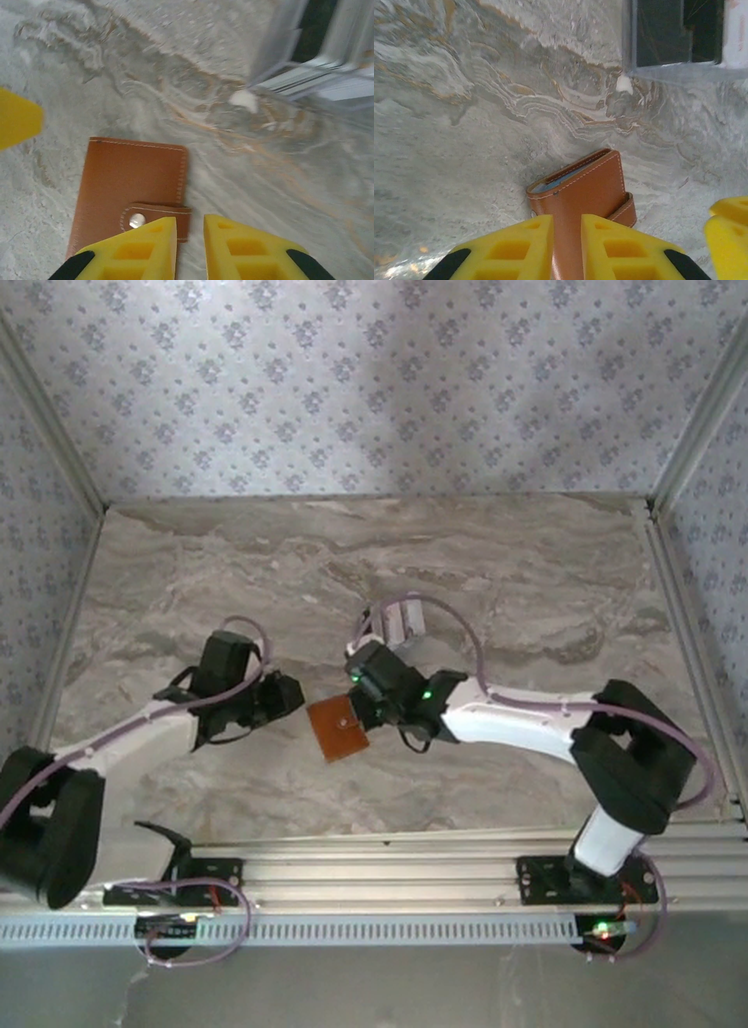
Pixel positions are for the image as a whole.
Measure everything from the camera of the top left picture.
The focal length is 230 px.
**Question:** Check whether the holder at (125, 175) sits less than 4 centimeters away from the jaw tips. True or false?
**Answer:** False

